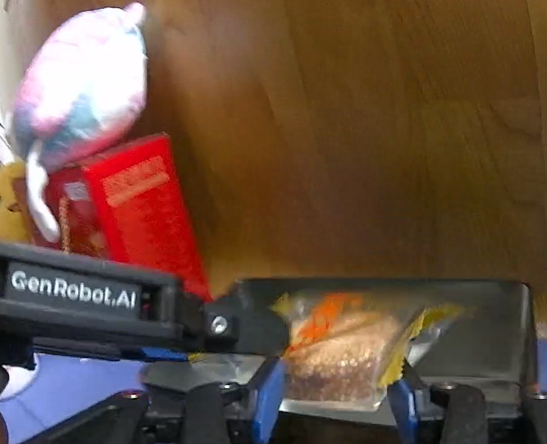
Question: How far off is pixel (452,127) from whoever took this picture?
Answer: approximately 10.9in

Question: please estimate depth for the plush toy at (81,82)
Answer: approximately 12.6in

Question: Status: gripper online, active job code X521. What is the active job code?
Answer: X521

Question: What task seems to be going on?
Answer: The gripper seems to be picking up or placing a packaged food item at the dark tray.

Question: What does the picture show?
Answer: A robot gripper labelled GenRobot.AI is at a clear plastic package of brown food in front of a dark tray, with a red box and a colourful plush-looking item to the left.

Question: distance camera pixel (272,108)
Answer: approximately 13.9in

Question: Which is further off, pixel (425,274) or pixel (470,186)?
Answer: pixel (425,274)

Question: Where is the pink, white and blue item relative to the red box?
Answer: It is above the red box, towards its left.

